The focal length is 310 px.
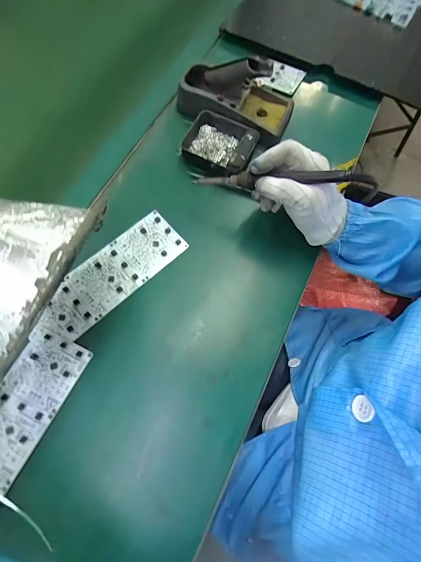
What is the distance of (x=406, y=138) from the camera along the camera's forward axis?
1.33 m

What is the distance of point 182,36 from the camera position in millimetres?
721

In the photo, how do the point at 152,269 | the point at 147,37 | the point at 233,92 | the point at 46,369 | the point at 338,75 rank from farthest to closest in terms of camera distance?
the point at 147,37 → the point at 338,75 → the point at 233,92 → the point at 152,269 → the point at 46,369

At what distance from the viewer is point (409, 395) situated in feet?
0.77

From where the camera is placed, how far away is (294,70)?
51.8 centimetres

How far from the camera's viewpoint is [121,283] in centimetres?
37.6

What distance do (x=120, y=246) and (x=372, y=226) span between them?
11.93 inches

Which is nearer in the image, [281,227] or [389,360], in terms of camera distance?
[389,360]

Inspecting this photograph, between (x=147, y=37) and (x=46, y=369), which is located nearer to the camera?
(x=46, y=369)

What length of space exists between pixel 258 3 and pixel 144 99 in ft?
1.83

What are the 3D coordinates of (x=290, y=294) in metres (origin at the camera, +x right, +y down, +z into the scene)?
(0.122, 0.021, 0.472)

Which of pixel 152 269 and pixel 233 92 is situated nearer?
pixel 152 269

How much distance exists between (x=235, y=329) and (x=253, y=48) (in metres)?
0.49

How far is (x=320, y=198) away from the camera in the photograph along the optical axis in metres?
0.33

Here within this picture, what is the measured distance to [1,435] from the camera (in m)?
0.31

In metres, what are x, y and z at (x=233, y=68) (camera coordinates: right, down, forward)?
(0.031, -0.285, 0.411)

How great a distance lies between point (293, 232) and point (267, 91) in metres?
0.24

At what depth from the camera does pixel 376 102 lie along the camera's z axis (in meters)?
0.52

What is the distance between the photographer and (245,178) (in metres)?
0.36

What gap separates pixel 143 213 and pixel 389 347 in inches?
18.82

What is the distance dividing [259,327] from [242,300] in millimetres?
56

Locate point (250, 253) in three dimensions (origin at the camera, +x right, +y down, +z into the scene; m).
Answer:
(0.061, -0.042, 0.469)

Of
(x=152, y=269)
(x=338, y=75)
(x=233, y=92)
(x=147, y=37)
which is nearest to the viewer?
(x=152, y=269)
